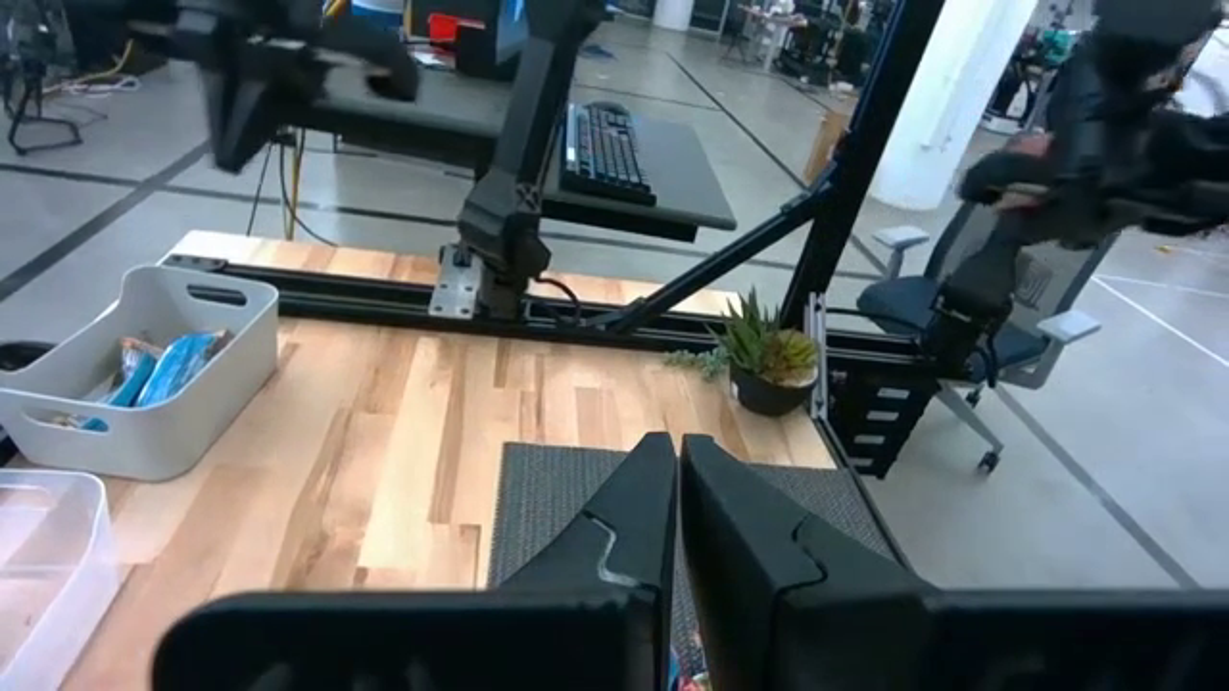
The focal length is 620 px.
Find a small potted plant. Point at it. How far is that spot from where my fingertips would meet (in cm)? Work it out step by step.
Where the fingertips would meet: pixel (677, 460), depth ~ 11.0 cm
Small potted plant: pixel (771, 352), depth ~ 67.8 cm
Forward = object depth - fingertip depth = 67.8 - 11.0 = 56.8 cm
Right of the fingertips ~ 15.4 cm
Down from the fingertips ~ -1.8 cm
Total distance = sqrt(forward**2 + right**2 + down**2) = sqrt(56.8**2 + 15.4**2 + (-1.8)**2) = 58.9 cm
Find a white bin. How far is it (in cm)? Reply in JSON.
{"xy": [156, 440], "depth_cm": 45.9}
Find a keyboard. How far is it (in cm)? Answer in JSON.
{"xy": [603, 173], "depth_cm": 102.7}
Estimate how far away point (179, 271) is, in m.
0.59
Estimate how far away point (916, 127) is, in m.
3.83
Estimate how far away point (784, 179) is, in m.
3.88
